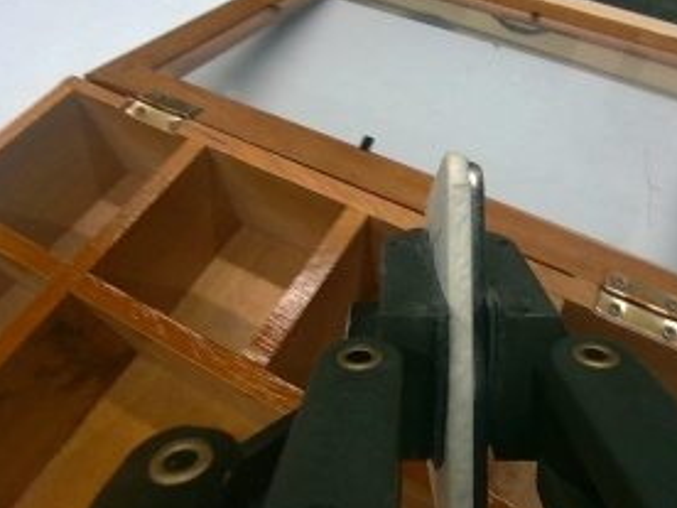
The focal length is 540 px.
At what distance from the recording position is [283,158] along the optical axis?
18.2 cm

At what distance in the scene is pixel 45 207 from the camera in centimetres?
22.1

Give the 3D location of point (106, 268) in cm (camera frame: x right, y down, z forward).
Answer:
(-7.0, 0.4, 17.1)

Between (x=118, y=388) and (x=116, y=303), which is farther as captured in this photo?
(x=118, y=388)

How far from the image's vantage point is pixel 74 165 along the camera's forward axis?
22.4 cm

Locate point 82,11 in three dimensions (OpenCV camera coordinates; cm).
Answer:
(-14.7, -14.1, 32.2)

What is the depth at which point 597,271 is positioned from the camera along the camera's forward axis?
15.0cm

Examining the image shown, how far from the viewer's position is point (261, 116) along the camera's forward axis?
202mm

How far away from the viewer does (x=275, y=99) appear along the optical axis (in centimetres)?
26.7

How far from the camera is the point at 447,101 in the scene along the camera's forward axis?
258 millimetres

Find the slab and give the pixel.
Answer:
(455, 195)

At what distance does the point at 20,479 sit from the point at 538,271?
0.17 meters

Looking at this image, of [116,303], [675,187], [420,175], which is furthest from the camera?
[675,187]

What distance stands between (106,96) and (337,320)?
12.1cm

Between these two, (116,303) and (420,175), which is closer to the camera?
(116,303)

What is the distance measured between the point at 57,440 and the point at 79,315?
4.7 cm

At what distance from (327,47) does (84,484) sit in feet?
0.74

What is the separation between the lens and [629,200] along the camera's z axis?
21.5 centimetres
